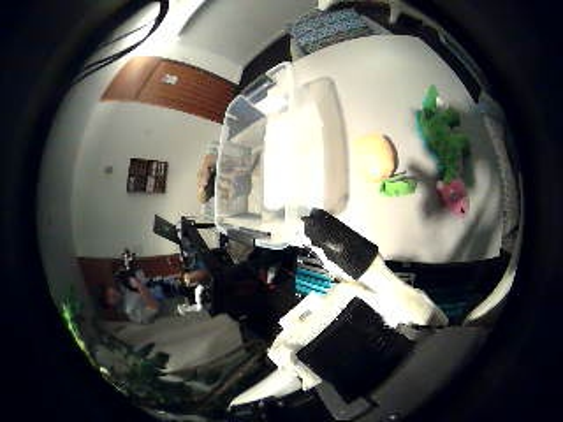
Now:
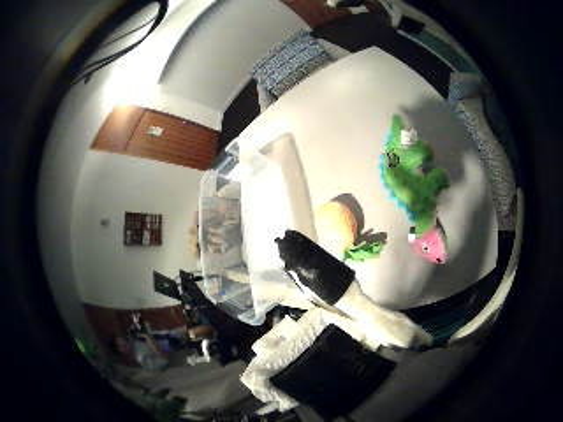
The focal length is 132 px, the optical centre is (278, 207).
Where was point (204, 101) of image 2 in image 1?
[226, 55]
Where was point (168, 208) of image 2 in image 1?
[175, 155]
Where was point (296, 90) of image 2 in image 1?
[338, 47]
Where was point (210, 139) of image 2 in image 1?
[226, 92]
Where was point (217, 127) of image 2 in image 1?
[235, 80]
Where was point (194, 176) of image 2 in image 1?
[206, 125]
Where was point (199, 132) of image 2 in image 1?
[216, 84]
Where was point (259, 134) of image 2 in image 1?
[294, 77]
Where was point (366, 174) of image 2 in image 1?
[403, 124]
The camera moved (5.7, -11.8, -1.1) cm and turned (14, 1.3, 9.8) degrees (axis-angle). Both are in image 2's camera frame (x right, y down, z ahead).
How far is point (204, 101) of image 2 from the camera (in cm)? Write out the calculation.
Match in image 1: (226, 55)
Lens distortion: too large to triangulate
Depth by eye ≈ 278.8 cm
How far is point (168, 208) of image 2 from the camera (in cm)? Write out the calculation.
Match in image 1: (175, 155)
Lens distortion: too large to triangulate
Depth by eye ≈ 197.2 cm
